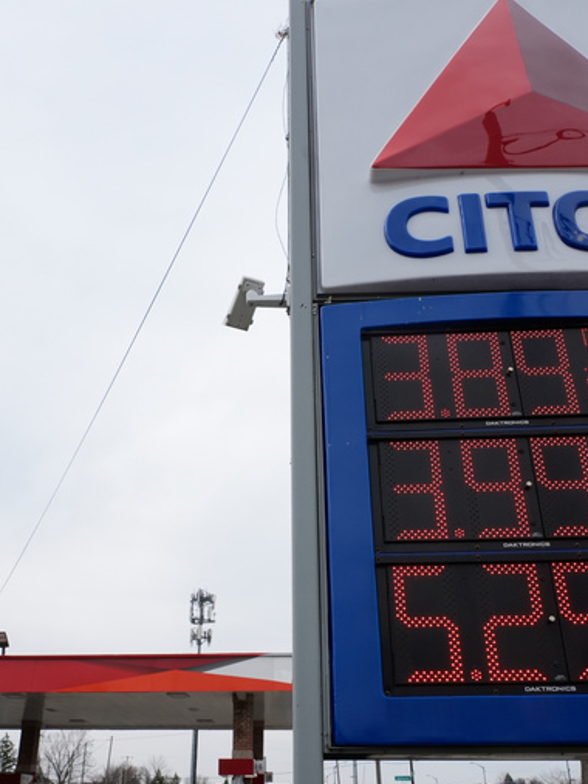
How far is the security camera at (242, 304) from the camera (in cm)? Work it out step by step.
Edge pixels: (255, 279), (236, 329)
Actual span ≈ 25.0 cm
Apparent span = √((255 - 236)² + (329 - 279)²) = 53 px
Focal length ≈ 700 px
Distance = focal length × actual span / apparent span = 700 × 25.0 / 53 = 330.2 cm
